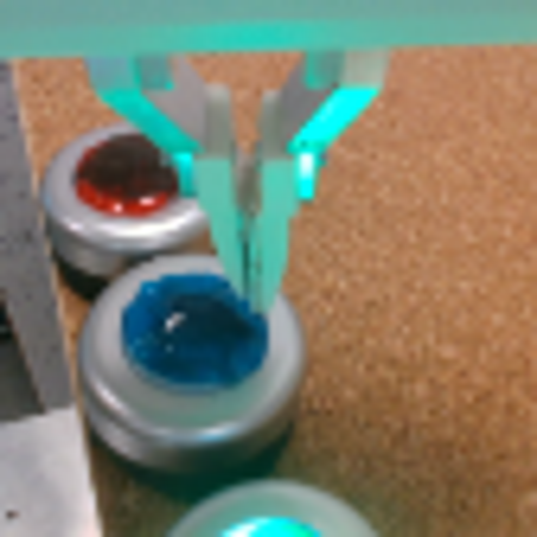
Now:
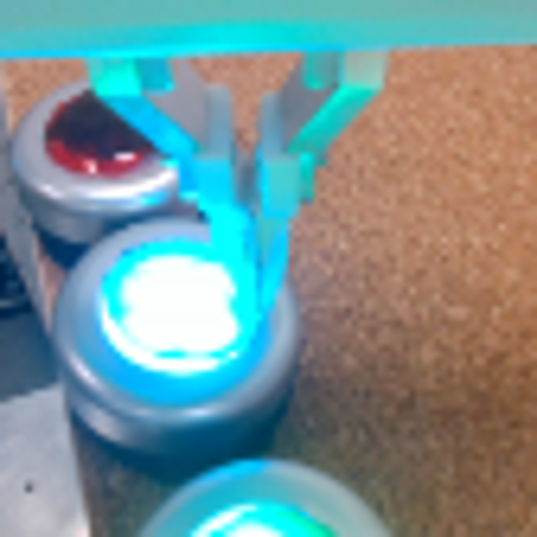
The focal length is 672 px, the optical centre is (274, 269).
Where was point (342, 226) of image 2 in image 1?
[341, 268]
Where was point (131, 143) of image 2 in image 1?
[155, 183]
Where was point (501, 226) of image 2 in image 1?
[488, 274]
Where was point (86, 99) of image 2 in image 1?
[115, 143]
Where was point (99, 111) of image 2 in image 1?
[126, 155]
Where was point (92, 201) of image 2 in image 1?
[116, 237]
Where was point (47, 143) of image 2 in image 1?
[76, 184]
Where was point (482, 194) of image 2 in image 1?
[470, 245]
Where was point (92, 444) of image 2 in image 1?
[111, 463]
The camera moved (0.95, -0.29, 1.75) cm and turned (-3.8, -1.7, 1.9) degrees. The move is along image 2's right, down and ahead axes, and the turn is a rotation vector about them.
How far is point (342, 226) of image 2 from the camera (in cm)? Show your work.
Same point in image 1: (341, 268)
Lens distortion: small
With the camera's turn undone = (341, 268) rotated by (3.8, 1.7, -1.9) degrees = (361, 221)
Disparity in x = 361 - 342 = 19 px
Pixels from centre = 361 - 274 = 87 px
Depth = (focal length * move right - pixels from centre * move ahead) / disparity = (672 * 0.95 - 87 * 1.75) / 19 = (638.4 - 152.25) / 19 = 486.15 / 19 = 25.6 cm
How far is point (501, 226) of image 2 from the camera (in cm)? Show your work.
Same point in image 1: (488, 274)
Lens distortion: small
With the camera's turn undone = (488, 274) rotated by (3.8, 1.7, -1.9) degrees = (510, 222)
Disparity in x = 510 - 501 = 9 px, too small to triangulate
Depth ~ 25.2 cm
